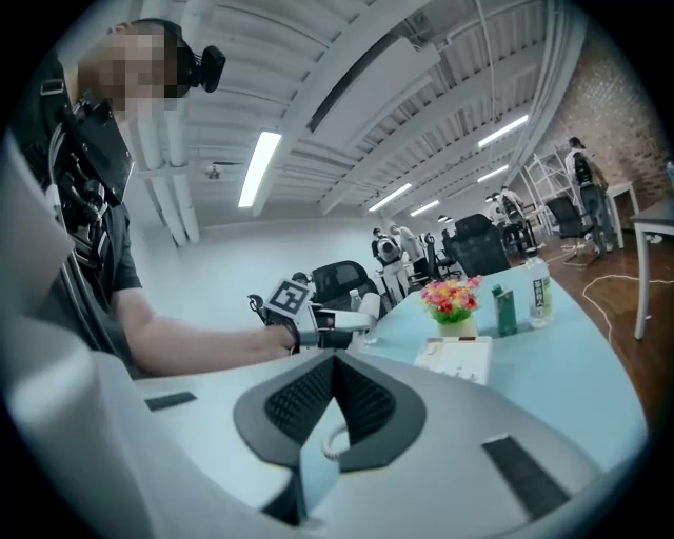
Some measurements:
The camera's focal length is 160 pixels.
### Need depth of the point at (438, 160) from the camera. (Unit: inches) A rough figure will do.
Approx. 120 inches.

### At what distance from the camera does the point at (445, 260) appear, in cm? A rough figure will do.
Approx. 327 centimeters.

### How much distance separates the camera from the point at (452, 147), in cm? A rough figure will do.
Approx. 273 centimeters.

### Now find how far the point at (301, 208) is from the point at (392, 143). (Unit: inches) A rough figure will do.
Approx. 90 inches.

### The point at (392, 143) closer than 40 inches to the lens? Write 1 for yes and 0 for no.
0

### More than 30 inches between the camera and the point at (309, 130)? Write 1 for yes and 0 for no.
1

